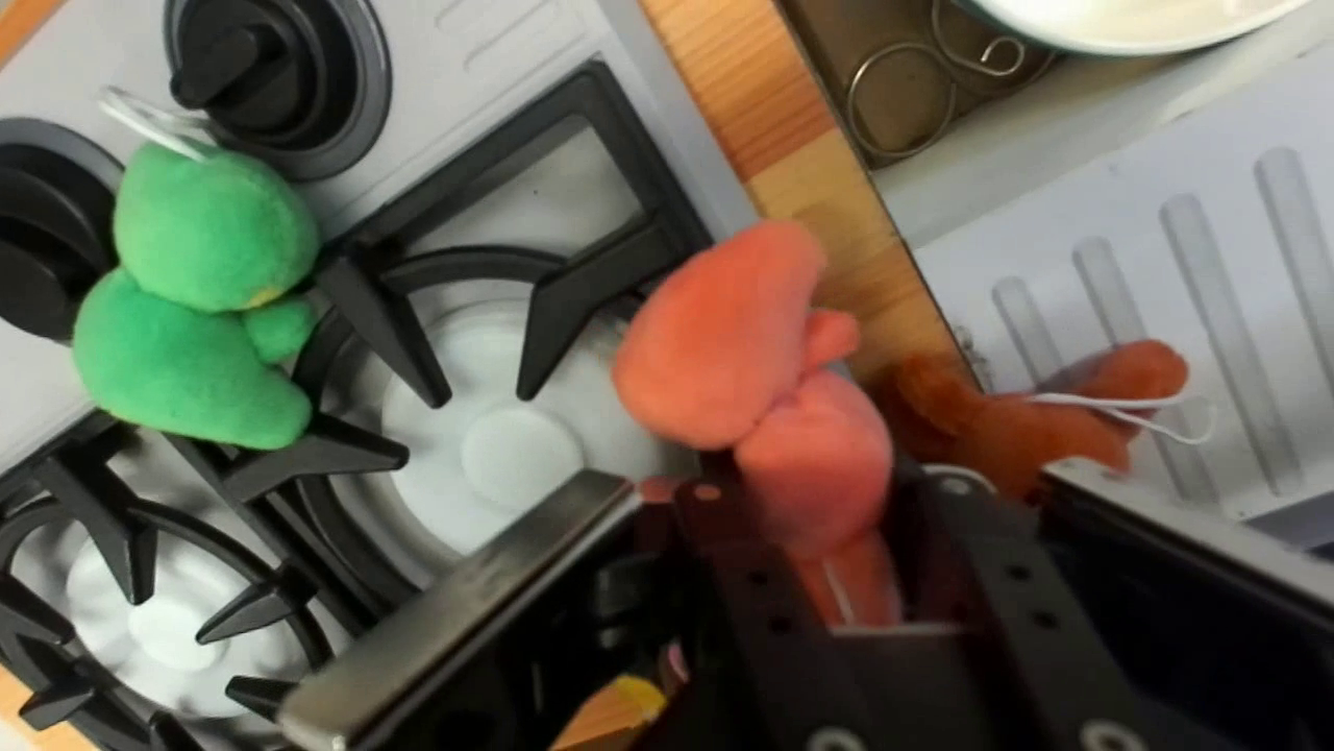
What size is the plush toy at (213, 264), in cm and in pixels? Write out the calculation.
True span ≈ 5.9 cm
Endpoints: (180, 434), (236, 154)
Apparent span = √((236 − 180)² + (434 − 154)²) = 286 px
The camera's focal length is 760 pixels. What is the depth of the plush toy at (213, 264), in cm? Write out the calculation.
Depth = focal length × true span / apparent span = 760 × 5.9 / 286 = 15.7 cm
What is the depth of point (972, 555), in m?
0.10
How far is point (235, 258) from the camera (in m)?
0.15
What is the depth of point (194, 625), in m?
0.23
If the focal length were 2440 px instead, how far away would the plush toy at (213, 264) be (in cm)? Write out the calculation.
Depth = focal length × true span / apparent span = 2440 × 5.9 / 286 = 50.3 cm
